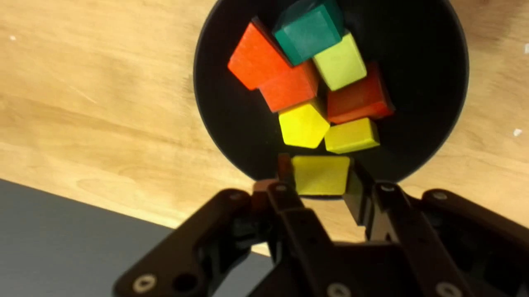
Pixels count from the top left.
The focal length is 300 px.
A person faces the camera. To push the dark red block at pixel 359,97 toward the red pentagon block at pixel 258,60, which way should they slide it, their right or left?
Right
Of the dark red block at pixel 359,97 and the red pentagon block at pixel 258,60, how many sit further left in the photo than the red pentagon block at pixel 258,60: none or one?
None
